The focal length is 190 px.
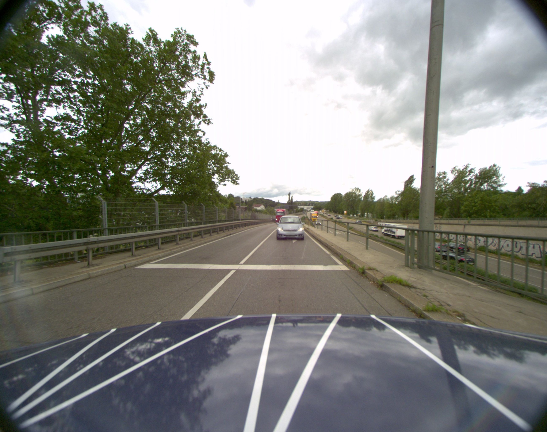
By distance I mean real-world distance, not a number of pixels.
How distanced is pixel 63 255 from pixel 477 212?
67.4 metres

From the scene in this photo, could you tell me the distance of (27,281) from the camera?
461cm

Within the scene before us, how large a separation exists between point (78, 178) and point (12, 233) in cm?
281

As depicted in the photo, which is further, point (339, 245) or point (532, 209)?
point (532, 209)

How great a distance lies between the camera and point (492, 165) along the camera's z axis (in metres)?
52.6

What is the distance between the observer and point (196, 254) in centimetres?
835

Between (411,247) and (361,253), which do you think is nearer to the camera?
(411,247)

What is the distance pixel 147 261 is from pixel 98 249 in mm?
1488

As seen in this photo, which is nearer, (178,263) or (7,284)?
(7,284)

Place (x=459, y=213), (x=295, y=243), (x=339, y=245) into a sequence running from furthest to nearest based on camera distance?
(x=459, y=213) → (x=295, y=243) → (x=339, y=245)

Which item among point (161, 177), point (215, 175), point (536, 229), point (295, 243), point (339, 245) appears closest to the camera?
point (339, 245)

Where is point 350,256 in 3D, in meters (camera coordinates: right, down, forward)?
(2.69, 1.36, 6.81)

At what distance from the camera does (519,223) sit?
112 feet

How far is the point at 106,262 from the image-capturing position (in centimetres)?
649

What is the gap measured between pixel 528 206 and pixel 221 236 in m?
53.0

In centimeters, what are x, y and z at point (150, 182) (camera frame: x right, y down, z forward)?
(-876, -250, 1353)

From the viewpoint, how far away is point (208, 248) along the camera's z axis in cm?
973

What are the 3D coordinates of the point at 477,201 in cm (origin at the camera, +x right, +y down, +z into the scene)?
(4817, -391, 4562)

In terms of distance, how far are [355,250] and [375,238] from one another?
41.1 meters

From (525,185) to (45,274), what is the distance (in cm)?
6150

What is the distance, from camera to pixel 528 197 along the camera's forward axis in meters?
36.2

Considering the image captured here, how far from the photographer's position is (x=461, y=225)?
3859 cm

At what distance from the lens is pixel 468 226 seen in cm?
3703
